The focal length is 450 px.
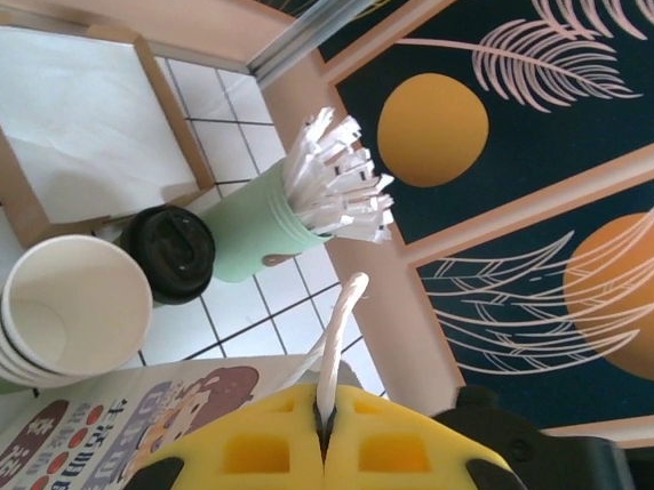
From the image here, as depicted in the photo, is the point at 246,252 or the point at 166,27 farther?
the point at 166,27

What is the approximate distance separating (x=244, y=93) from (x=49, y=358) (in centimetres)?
54.7

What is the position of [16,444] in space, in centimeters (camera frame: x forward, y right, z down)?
(31.0, -21.8, 14.0)

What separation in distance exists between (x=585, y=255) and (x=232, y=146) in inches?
21.20

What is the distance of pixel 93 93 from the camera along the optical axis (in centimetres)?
47.3

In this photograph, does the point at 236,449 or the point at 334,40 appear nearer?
the point at 236,449

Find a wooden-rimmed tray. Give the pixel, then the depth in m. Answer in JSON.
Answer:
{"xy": [174, 125], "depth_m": 0.546}

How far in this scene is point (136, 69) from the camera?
534 mm

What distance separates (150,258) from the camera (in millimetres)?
360

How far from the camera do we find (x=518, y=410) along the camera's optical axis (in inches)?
28.79

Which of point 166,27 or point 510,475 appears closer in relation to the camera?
point 510,475

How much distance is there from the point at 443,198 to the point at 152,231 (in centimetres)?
49.8

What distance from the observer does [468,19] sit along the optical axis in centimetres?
66.9

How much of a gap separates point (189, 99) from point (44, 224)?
1.095ft

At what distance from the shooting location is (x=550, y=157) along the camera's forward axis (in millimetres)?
647

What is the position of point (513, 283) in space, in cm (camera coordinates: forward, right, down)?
(70.2, 28.8, 6.0)

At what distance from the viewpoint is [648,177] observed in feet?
1.94

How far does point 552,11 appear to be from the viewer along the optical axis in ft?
2.02
